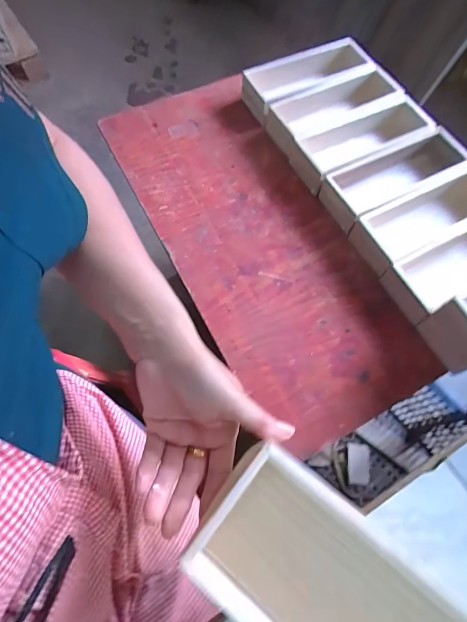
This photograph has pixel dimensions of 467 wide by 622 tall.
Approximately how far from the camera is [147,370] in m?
0.305

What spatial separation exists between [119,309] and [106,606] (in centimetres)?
26.2

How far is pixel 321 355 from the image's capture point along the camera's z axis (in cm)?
60.5

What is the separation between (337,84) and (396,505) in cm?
82.0

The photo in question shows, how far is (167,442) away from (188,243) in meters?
0.447

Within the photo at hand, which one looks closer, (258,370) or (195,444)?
(195,444)

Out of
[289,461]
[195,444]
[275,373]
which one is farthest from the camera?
[275,373]

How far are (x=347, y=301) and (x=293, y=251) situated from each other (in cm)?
13.7

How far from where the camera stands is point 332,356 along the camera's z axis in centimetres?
63.5

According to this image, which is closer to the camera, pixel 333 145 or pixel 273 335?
pixel 273 335

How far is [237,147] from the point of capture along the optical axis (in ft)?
2.655

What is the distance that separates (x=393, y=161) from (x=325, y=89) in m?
0.218

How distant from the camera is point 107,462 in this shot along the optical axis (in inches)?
13.92

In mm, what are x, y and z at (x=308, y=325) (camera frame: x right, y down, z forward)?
(130, 25, 639)

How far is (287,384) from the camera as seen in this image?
0.609 metres

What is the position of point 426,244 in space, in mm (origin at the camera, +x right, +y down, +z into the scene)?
(344, -119, 658)

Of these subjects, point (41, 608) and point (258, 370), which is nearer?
point (41, 608)

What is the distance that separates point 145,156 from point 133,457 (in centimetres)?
64.8

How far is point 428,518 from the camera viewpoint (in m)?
0.316

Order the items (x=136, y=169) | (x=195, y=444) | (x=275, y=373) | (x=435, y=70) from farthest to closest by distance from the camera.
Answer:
1. (x=435, y=70)
2. (x=136, y=169)
3. (x=275, y=373)
4. (x=195, y=444)

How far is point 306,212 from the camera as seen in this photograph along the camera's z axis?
2.472ft

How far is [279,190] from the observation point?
76.2 cm

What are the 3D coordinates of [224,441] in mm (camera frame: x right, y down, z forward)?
(-8, 113, 319)
